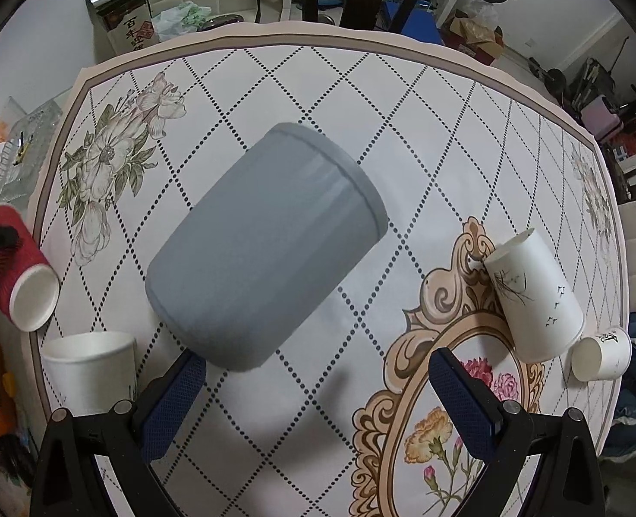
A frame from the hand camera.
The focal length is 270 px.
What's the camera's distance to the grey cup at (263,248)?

Roughly 10 cm from the viewpoint.

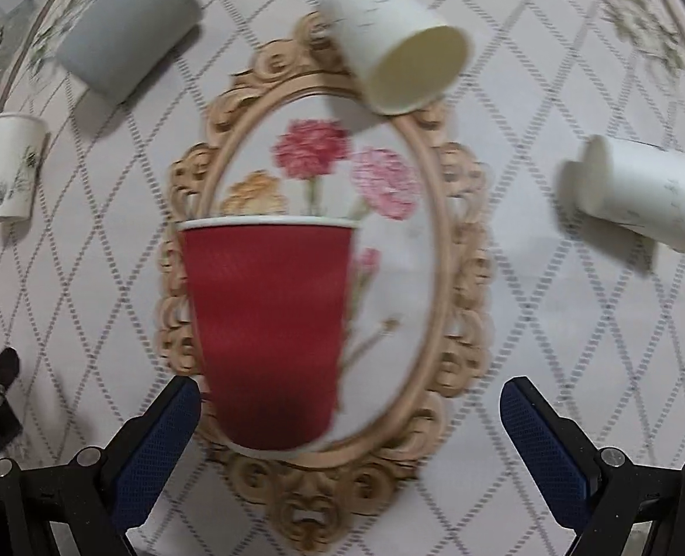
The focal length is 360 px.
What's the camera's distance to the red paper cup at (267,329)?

Roughly 14 cm from the viewpoint.

